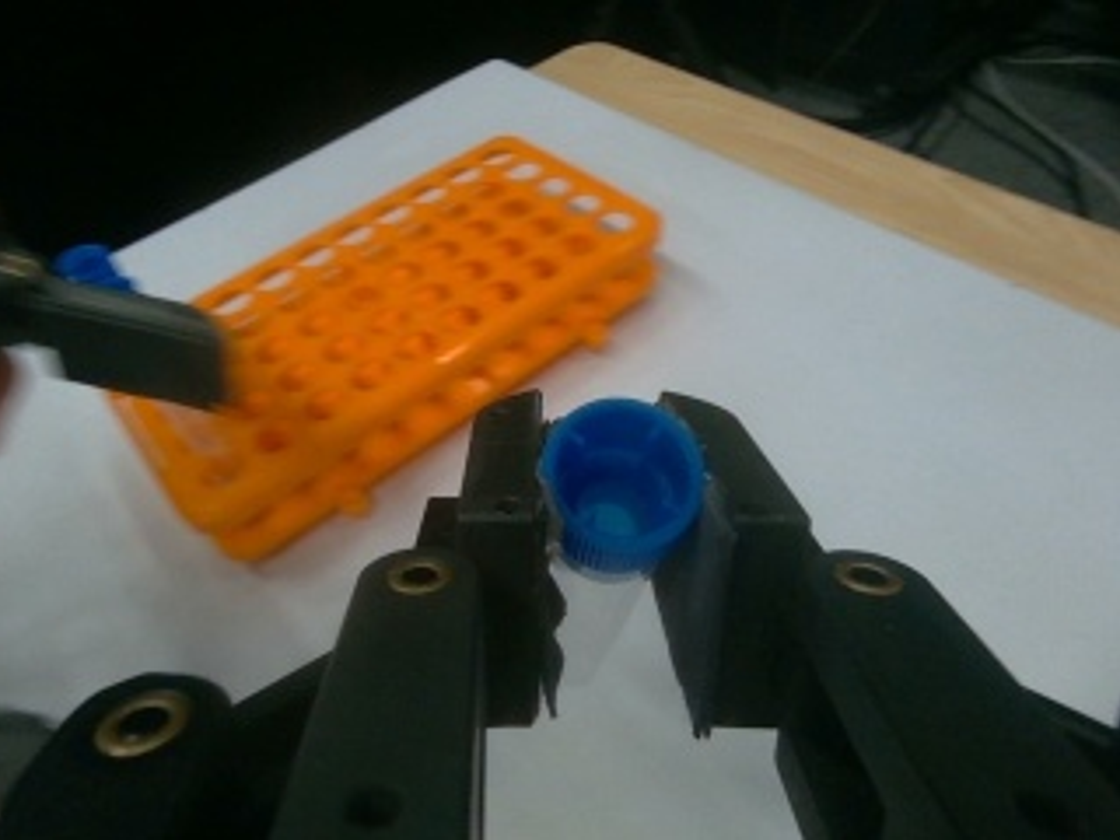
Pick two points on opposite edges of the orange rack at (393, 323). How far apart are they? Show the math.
Actual size ≈ 23.9 cm
Edges: (165, 486), (597, 181)
Size in pixels = sqrt((597 - 165)^2 + (486 - 181)^2) = 529 px
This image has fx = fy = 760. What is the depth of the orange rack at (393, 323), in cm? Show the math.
Depth = focal length * actual size / size in pixels = 760 * 23.9 / 529 = 34.3 cm
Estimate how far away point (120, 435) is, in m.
0.372
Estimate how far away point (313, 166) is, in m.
0.514
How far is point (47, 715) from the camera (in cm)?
27.7
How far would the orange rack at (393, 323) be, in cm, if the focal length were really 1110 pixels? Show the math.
Depth = focal length * actual size / size in pixels = 1110 * 23.9 / 529 = 50.1 cm
